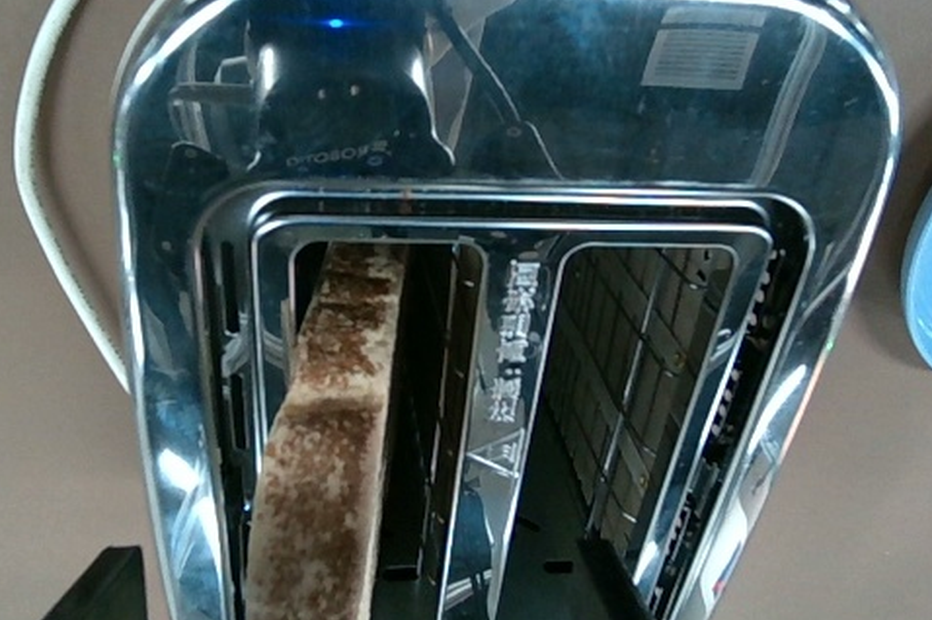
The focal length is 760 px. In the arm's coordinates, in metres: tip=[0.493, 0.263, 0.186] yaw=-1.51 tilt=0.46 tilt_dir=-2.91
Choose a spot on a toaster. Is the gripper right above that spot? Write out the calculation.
Toaster: at (504, 367)
Where the gripper would land: (364, 563)
Error right in the picture ≈ 0.031 m
Error up in the picture ≈ 0.040 m
Picture right, in the arm's axes = (cos(yaw), sin(yaw)) = (cos(-1.51), sin(-1.51)) = (0.061, -0.998)
Picture up, in the arm's axes = (-sin(yaw), cos(yaw)) = (0.998, 0.061)
Move = error right * picture right + error up * picture up = 0.031 * (0.061, -0.998) + 0.040 * (0.998, 0.061) = (0.042, -0.028) m
Goal = tip + move = (0.493, 0.263) + (0.042, -0.028) = (0.535, 0.235) m
Length of the move = sqrt(0.042^2 + (-0.028)^2) = 0.050 m
Lined up (within 0.02 m)? 0.050 >= 0.02, so no
